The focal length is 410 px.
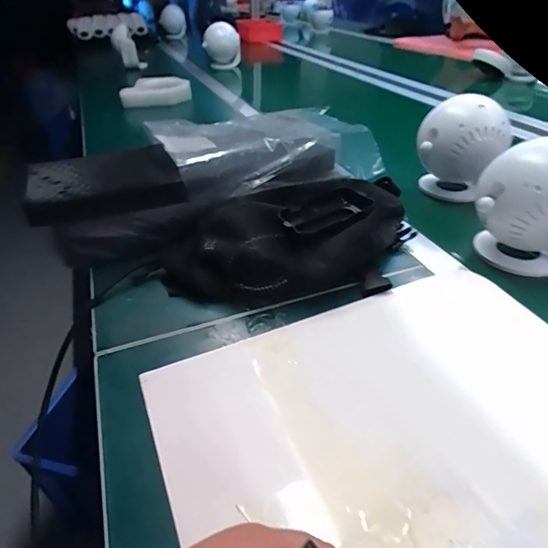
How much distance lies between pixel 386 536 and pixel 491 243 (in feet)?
1.208

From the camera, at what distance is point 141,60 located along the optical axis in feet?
4.538

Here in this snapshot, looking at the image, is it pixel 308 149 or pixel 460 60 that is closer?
pixel 308 149

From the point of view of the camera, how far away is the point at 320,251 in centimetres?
42.8

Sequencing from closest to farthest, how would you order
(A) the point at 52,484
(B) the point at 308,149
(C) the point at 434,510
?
(C) the point at 434,510 → (B) the point at 308,149 → (A) the point at 52,484

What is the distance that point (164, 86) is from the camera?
99.6cm

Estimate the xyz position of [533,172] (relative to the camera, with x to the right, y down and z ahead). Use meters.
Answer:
(0.248, -0.097, 0.392)

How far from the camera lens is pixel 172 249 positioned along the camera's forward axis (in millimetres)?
462

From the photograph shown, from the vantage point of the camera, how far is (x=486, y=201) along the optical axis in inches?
16.83

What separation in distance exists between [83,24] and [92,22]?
72 millimetres

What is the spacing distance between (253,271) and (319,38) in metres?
1.983

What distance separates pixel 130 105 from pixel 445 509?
39.48 inches

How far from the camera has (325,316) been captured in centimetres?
39.6

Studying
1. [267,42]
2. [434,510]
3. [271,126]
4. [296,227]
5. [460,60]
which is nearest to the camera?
[434,510]

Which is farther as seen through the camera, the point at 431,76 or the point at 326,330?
the point at 431,76

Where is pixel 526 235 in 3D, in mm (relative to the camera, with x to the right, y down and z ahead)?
(253, -39, 411)

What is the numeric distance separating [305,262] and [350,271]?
51 mm

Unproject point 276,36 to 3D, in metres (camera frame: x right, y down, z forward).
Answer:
(0.009, -1.074, 1.859)

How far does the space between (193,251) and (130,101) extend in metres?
0.692

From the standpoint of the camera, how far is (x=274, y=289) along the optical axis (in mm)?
408

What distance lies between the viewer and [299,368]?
34.3 centimetres

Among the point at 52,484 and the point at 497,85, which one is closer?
the point at 52,484

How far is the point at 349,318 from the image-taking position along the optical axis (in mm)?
395
